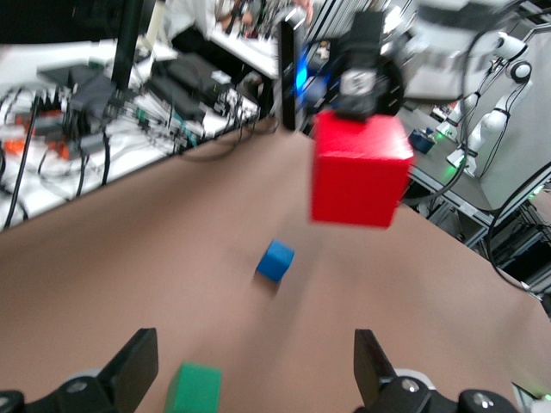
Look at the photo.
- Please check if the fingers are aligned to the blue cube at <275, 261> within 40 millimetres.
- no
- Determine if the end effector, advanced 800 millimetres along its pointing direction, would still be short of the blue cube at <275, 261>.
- no
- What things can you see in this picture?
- Colored blocks, a brown tabletop, gripper fingers, cables, electronics and robot arms
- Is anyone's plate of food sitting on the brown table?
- No, there is no plate of food on the table.
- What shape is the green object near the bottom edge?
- A block, like a cube
